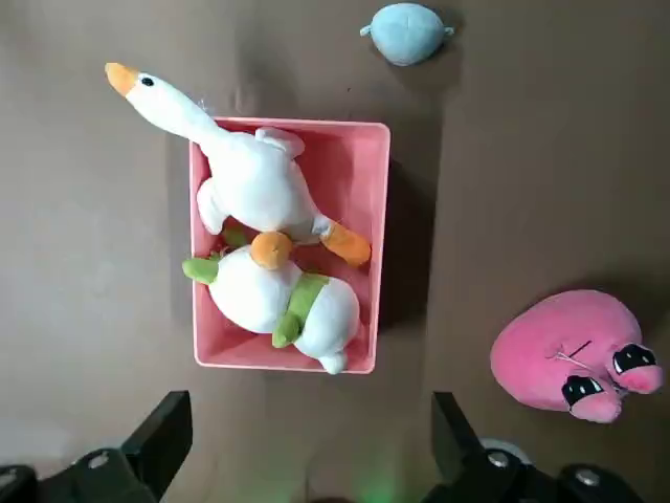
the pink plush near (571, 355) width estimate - 7 inches
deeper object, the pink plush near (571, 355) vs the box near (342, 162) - the box
